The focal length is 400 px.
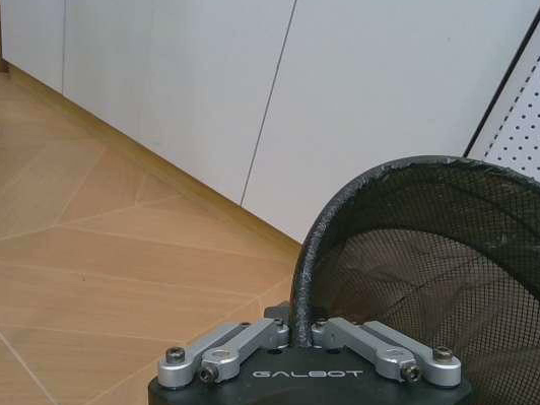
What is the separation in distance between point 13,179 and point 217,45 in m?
0.57

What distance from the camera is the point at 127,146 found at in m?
1.24

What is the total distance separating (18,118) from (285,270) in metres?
0.97

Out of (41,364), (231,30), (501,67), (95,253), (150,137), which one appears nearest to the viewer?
(41,364)

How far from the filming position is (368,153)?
0.75m

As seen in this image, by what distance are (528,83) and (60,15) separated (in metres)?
1.27

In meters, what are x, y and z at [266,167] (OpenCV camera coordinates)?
(-0.007, -0.077, 0.898)

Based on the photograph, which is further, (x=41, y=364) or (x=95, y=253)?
(x=95, y=253)

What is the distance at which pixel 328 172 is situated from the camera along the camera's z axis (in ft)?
2.65

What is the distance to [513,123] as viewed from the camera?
57.0 centimetres

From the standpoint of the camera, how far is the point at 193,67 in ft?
3.16

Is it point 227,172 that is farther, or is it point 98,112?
point 98,112

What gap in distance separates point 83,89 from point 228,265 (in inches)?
30.78

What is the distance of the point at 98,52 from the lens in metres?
1.17

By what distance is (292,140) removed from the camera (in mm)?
842

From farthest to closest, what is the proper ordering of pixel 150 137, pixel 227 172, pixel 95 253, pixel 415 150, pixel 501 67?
pixel 150 137
pixel 227 172
pixel 95 253
pixel 415 150
pixel 501 67

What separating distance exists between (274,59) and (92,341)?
0.62 meters

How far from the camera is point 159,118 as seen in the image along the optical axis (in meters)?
1.07

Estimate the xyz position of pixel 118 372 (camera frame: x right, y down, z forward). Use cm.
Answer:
(-21.8, 24.4, 56.5)

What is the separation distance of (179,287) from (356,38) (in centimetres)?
56.3

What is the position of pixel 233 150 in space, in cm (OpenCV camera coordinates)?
(-8.3, -12.0, 94.1)

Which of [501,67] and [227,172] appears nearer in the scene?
[501,67]

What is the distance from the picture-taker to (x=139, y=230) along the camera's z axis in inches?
35.14
